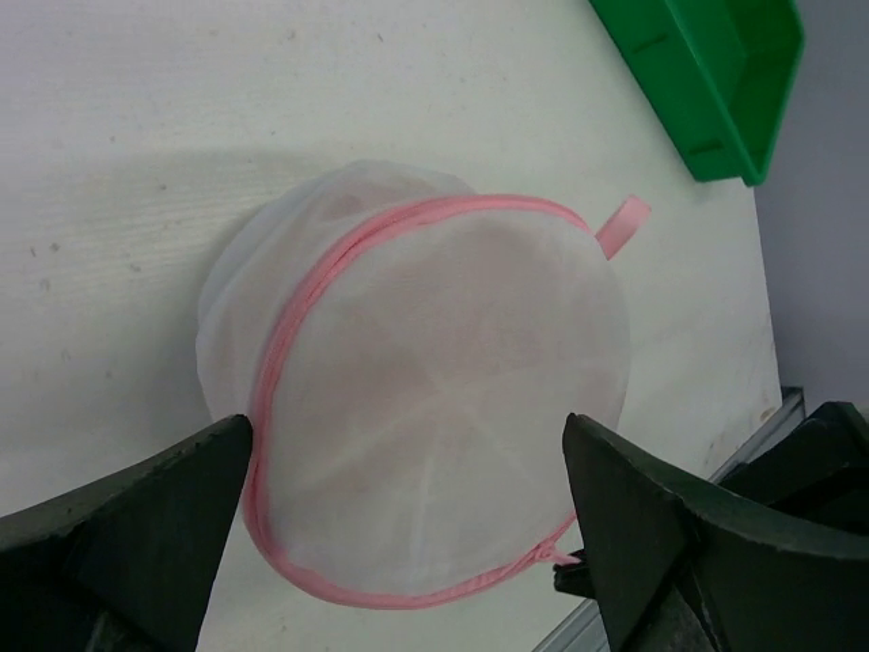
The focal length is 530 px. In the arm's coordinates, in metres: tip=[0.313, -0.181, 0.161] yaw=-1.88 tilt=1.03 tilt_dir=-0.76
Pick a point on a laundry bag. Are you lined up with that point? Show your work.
Laundry bag: at (422, 394)
Where the gripper would land if lowered straight down: (366, 408)
Error right in the image ≈ 0.021 m
Error up in the image ≈ 0.004 m
Image right, in the arm's axes = (cos(yaw), sin(yaw)) = (cos(-1.88), sin(-1.88)) = (-0.304, -0.953)
Image up, in the arm's axes = (-sin(yaw), cos(yaw)) = (0.953, -0.304)
Move = error right × image right + error up × image up = 0.021 × (-0.304, -0.953) + 0.004 × (0.953, -0.304) = (-0.003, -0.021) m
Goal = tip + move = (0.313, -0.181) + (-0.003, -0.021) = (0.310, -0.202) m
Distance to move = √((-0.003)² + (-0.021)²) = 0.021 m
Lined up (within 0.02 m)? 0.021 ≥ 0.02, so no
